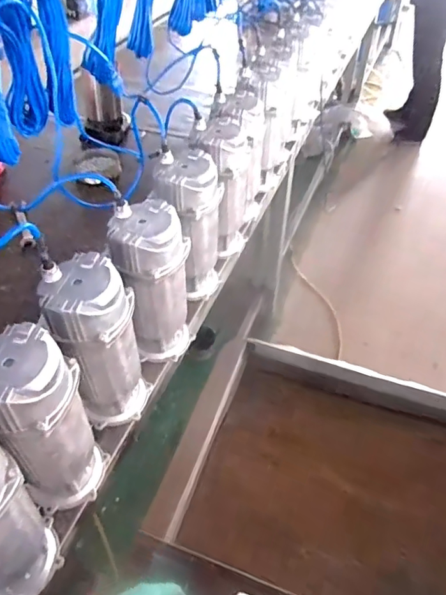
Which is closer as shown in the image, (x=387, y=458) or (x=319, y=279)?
(x=387, y=458)

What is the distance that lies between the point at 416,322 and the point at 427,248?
41.2 cm

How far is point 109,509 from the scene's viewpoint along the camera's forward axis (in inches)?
60.35

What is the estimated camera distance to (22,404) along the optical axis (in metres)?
0.55

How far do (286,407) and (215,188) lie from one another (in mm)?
451

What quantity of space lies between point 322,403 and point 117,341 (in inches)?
17.75

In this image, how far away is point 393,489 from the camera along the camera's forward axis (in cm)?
87.0

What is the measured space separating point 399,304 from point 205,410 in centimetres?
152.9

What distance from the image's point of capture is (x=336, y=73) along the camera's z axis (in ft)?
6.84

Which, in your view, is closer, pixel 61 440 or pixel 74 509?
pixel 61 440

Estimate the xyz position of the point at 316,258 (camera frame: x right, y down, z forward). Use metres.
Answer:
(0.472, -0.194, 2.479)

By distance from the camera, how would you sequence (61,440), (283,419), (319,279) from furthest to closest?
1. (319,279)
2. (283,419)
3. (61,440)

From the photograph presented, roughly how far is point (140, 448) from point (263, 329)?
27.13 inches

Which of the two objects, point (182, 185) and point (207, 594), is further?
point (182, 185)

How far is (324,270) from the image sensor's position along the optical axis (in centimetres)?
244.0

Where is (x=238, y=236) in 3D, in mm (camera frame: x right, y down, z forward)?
(36, -148, 1178)

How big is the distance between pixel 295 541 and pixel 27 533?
44.2 centimetres

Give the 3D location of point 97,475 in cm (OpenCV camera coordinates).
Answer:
(-20.3, 28.9, 75.8)

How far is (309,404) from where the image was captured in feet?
3.14

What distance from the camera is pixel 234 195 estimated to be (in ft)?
3.44

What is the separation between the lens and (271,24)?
1509 mm

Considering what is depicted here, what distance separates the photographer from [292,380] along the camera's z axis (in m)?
0.98

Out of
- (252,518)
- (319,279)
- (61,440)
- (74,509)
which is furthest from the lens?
(319,279)
